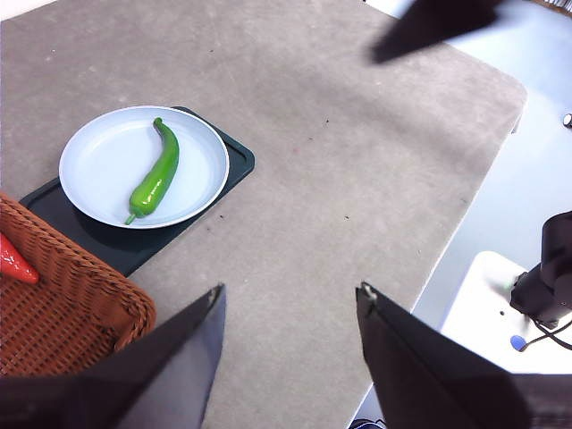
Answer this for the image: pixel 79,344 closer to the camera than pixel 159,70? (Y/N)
Y
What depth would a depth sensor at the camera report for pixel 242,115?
The camera is 62.2 centimetres from pixel 242,115.
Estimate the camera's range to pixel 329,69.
I'd say 72.0 centimetres.
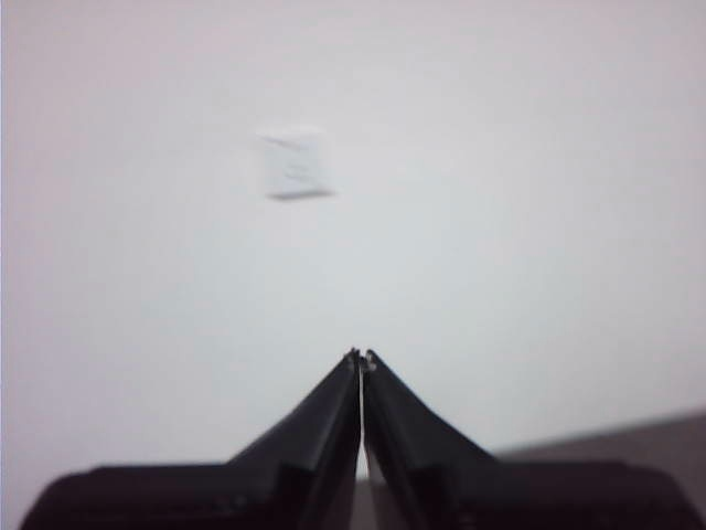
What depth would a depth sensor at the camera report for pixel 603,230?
The camera is 83.8 centimetres from pixel 603,230.
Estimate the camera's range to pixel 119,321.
I'd say 74.2 centimetres.
